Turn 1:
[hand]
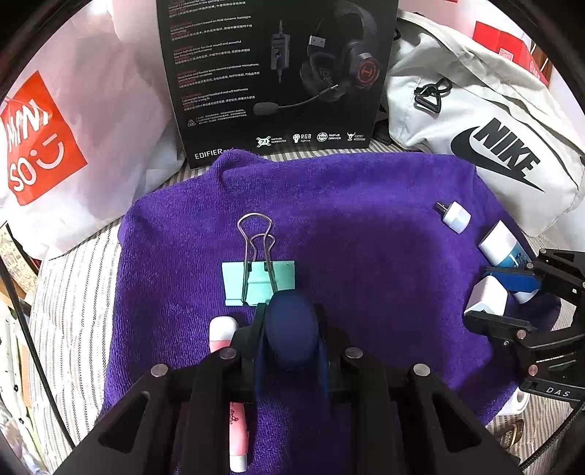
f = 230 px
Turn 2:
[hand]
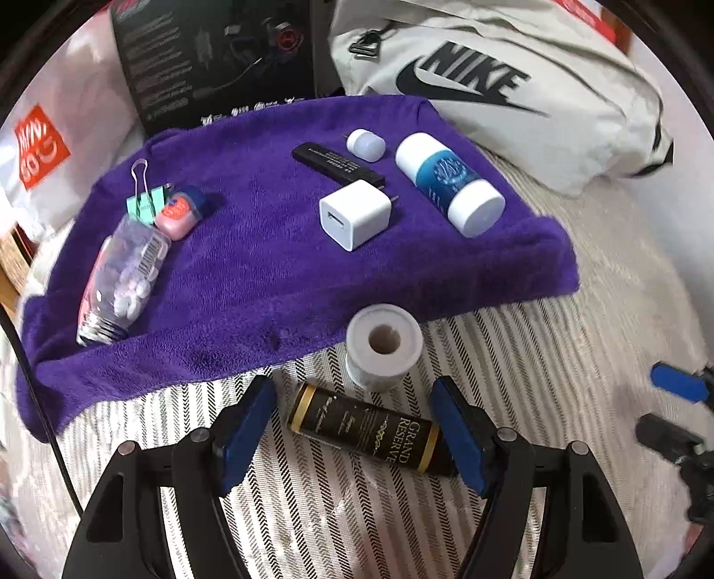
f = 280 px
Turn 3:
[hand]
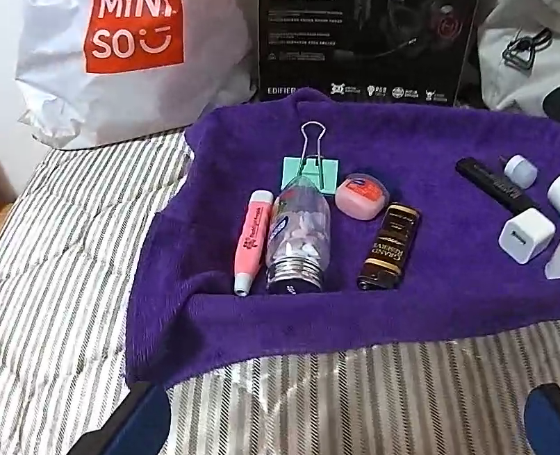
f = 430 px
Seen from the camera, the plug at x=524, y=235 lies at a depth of 0.252 m.
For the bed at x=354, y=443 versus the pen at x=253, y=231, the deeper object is the pen.
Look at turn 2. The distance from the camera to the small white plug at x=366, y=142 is 0.178 m.
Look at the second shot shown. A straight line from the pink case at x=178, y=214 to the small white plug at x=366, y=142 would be 0.142 m long.
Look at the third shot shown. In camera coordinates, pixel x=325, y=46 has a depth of 0.392 m.
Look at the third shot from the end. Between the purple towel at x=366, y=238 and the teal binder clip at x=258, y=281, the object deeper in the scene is the purple towel.
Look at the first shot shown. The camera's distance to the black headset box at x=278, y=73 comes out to 0.148 m.
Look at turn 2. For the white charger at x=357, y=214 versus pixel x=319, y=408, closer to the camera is pixel x=319, y=408.
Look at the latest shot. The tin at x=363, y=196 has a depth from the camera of 0.289 m.
